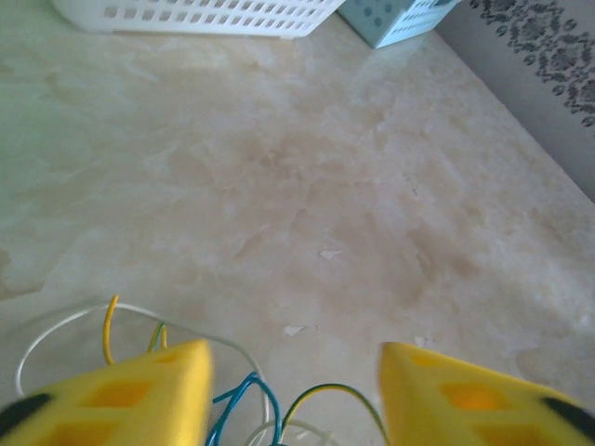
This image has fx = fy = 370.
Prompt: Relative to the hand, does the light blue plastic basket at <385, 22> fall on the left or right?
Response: right

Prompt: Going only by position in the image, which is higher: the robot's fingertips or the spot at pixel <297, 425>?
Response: the robot's fingertips

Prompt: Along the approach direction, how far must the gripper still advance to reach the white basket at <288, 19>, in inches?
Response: around 9.5 in

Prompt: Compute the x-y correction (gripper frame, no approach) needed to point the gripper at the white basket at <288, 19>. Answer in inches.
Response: left by 0.2 in, then up by 3.6 in

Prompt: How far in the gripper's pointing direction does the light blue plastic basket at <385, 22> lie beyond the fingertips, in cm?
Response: around 34.2 cm

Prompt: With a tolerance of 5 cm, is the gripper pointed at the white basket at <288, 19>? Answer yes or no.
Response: no

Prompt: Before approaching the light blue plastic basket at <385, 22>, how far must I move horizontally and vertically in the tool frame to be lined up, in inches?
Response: right by 3.5 in, then up by 3.8 in

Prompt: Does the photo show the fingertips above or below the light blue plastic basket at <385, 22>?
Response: below

